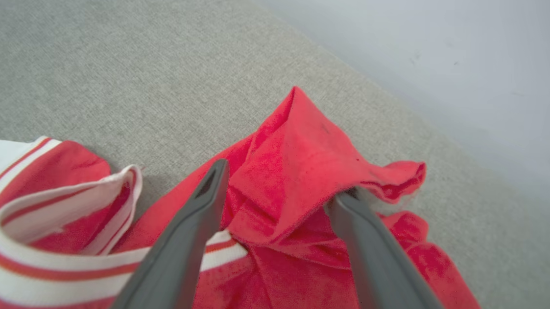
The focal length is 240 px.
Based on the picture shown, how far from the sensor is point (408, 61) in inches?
12.04

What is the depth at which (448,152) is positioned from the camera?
0.664ft

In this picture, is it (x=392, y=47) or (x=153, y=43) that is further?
(x=392, y=47)

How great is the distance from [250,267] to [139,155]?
0.325ft

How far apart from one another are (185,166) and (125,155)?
1.54 inches

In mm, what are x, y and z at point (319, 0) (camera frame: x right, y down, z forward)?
(61, -212, 321)

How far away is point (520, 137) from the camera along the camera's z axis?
11.02 inches

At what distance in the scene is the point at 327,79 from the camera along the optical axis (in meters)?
0.21

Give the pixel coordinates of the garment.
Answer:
[302,141]

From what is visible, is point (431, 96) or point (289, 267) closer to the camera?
point (289, 267)

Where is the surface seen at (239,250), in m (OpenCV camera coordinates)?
(-0.020, 0.053, 0.132)

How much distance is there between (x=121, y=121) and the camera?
0.16 meters

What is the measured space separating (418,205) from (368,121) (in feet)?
0.24

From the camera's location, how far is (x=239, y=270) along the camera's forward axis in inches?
5.08

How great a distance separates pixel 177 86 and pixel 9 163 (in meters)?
0.11

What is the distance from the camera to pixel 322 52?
0.733 ft

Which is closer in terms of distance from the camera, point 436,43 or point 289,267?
point 289,267

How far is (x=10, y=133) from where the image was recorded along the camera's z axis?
0.15 m
